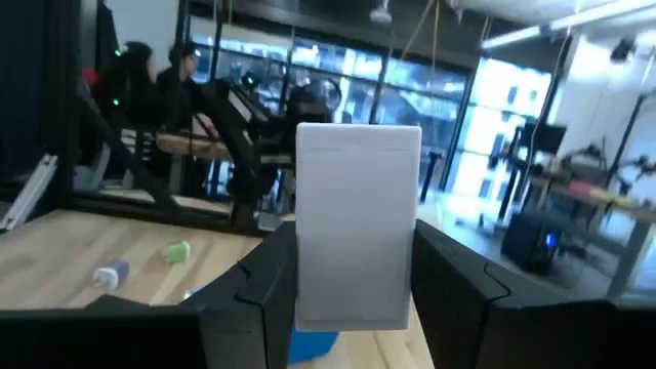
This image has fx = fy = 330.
small white rectangular block pixel:
(357, 226)
the spot at (202, 218) distance from viewpoint:
70 centimeters
est. distance the spot at (487, 49) to the spot at (554, 57):
84 centimeters
